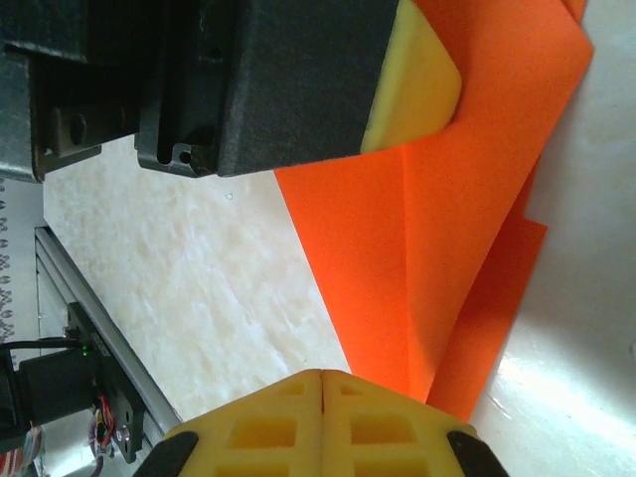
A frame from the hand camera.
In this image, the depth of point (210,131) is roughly 9.8 cm.
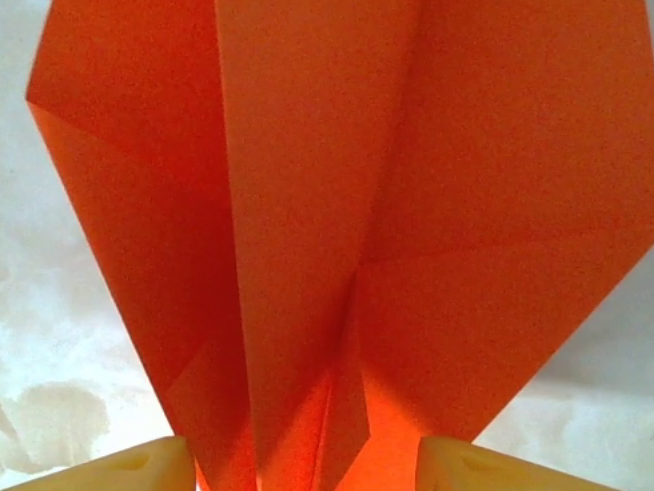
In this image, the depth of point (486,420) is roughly 9.6 cm.
